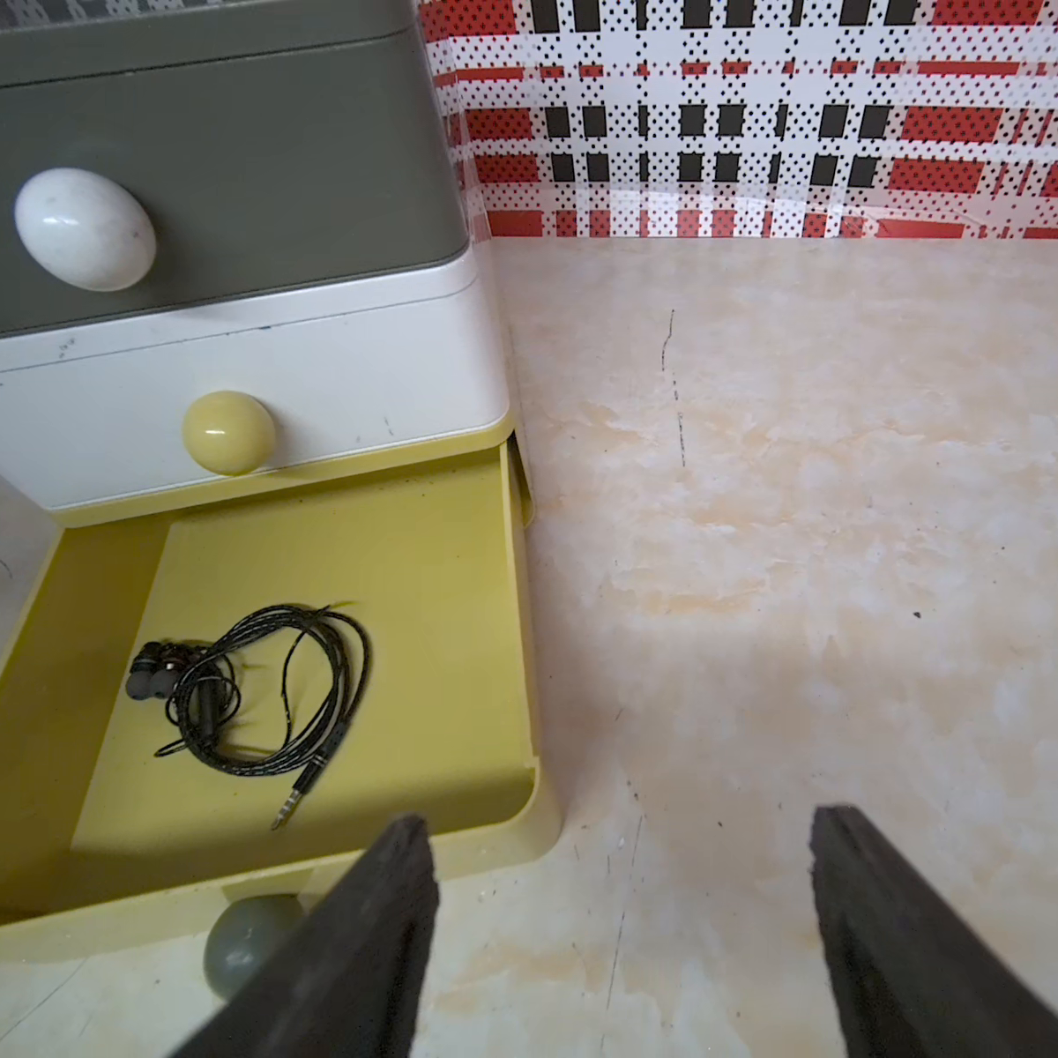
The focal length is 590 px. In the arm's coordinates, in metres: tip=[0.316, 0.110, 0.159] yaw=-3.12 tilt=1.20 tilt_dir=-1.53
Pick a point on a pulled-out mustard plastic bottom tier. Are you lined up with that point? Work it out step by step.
Pulled-out mustard plastic bottom tier: pixel (93, 846)
Where the gripper would land if lowered straight down: (644, 983)
Gap right in the picture ≈ -0.219 m
Gap up in the picture ≈ 0.040 m
Picture right, in the arm's axes = (cos(yaw), sin(yaw)) = (cos(-3.12), sin(-3.12)) = (-1.000, -0.022)
Picture up, in the arm's axes = (-sin(yaw), cos(yaw)) = (0.022, -1.000)
Move = gap right · picture right + gap up · picture up = -0.219 · (-1.000, -0.022) + 0.040 · (0.022, -1.000) = (0.220, -0.035) m
Goal = tip + move = (0.316, 0.110) + (0.220, -0.035) = (0.536, 0.075) m
Distance to move = √(0.220² + (-0.035)²) = 0.223 m
Lined up (within 0.02 m)? 0.223 ≥ 0.02, so no
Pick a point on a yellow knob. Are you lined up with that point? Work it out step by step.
Yellow knob: pixel (227, 420)
Where the gripper would land if lowered straight down: (644, 983)
Gap right in the picture ≈ -0.143 m
Gap up in the picture ≈ 0.138 m
Picture right, in the arm's axes = (cos(yaw), sin(yaw)) = (cos(-3.12), sin(-3.12)) = (-1.000, -0.022)
Picture up, in the arm's axes = (-sin(yaw), cos(yaw)) = (0.022, -1.000)
Move = gap right · picture right + gap up · picture up = -0.143 · (-1.000, -0.022) + 0.138 · (0.022, -1.000) = (0.146, -0.135) m
Goal = tip + move = (0.316, 0.110) + (0.146, -0.135) = (0.462, -0.025) m
Distance to move = √(0.146² + (-0.135)²) = 0.199 m
Lined up (within 0.02 m)? 0.199 ≥ 0.02, so no
